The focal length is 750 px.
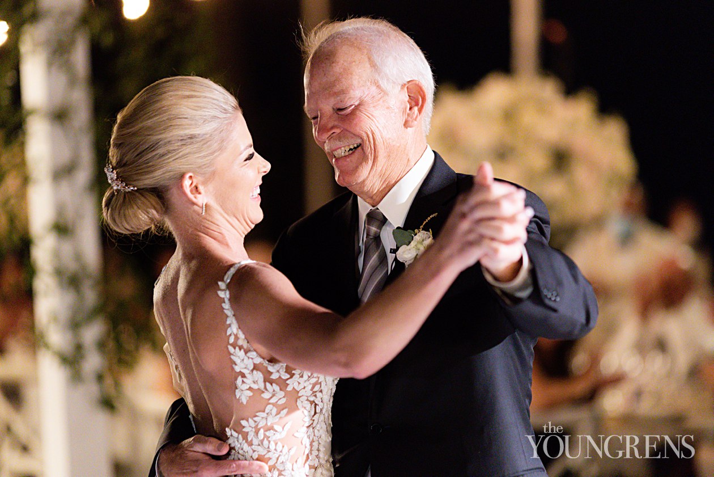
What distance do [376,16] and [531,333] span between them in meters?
4.32

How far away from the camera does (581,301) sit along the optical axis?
5.99ft

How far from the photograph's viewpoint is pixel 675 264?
16.0 ft

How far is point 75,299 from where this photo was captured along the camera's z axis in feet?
14.5

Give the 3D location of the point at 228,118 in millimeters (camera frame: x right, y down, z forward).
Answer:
(-357, -331, 2084)

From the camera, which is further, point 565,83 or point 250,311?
point 565,83

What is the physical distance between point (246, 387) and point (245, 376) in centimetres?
3

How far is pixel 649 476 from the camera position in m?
4.89

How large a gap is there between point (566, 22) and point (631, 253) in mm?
1731

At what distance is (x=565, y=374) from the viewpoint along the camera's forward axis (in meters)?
4.85

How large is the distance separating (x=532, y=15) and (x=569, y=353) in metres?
2.46

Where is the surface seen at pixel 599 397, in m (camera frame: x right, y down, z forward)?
(1.53, 1.00, 4.75)

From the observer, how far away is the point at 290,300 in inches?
68.1

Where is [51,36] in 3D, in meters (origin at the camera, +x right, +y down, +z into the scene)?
(-1.75, -1.15, 4.31)

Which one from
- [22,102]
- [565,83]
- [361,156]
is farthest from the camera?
[565,83]

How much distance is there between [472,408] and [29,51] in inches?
135

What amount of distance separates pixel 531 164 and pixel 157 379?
9.29 feet

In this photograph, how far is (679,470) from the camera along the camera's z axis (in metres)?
4.85

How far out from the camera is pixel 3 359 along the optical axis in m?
4.66

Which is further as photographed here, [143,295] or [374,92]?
[143,295]

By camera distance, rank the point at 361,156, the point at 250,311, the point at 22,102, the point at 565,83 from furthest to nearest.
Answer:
1. the point at 565,83
2. the point at 22,102
3. the point at 361,156
4. the point at 250,311

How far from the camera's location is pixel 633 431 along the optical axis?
4676mm

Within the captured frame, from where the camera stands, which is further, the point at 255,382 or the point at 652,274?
the point at 652,274
